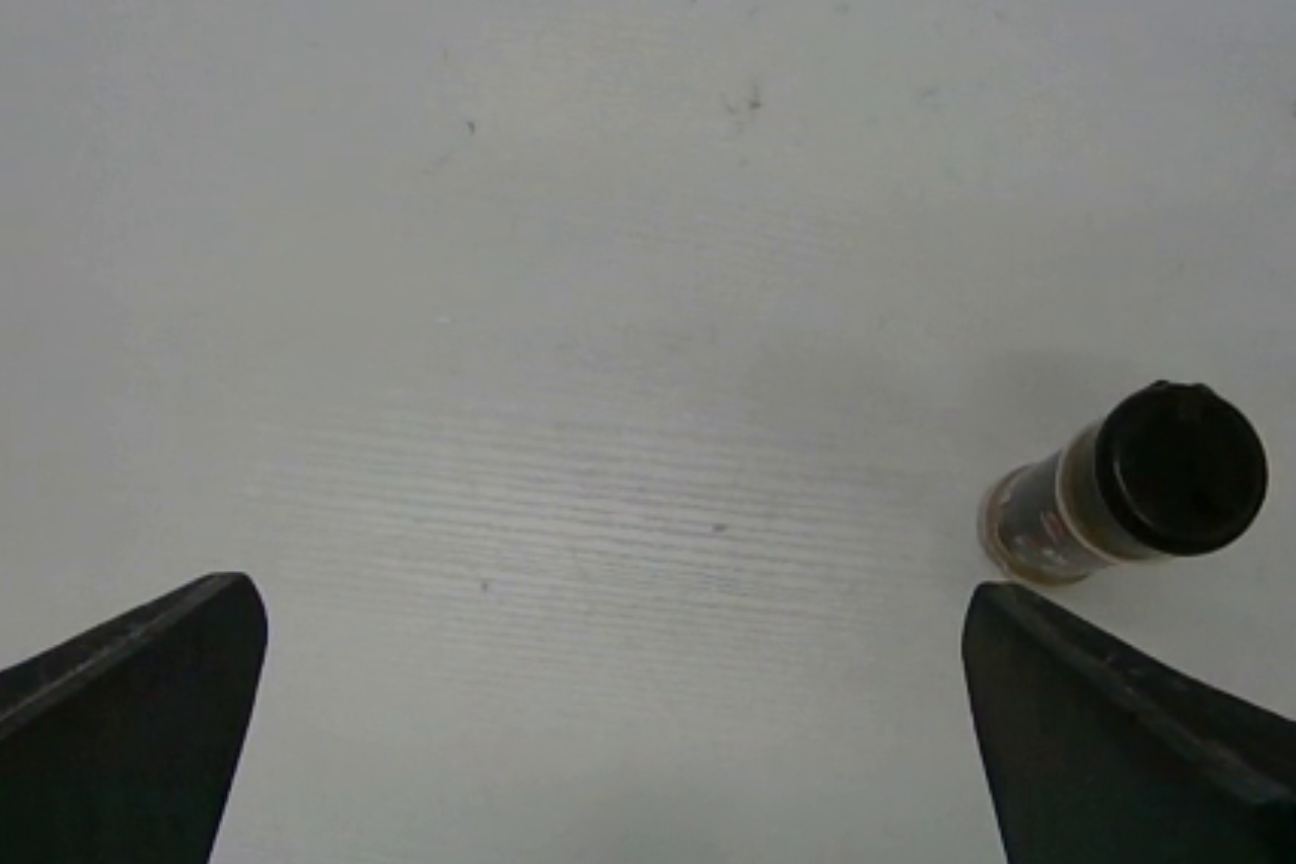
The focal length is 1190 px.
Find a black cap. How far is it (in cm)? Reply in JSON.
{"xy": [1178, 457], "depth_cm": 27.4}
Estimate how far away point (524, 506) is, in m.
0.373
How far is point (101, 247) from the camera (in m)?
0.386
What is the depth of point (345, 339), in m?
0.382
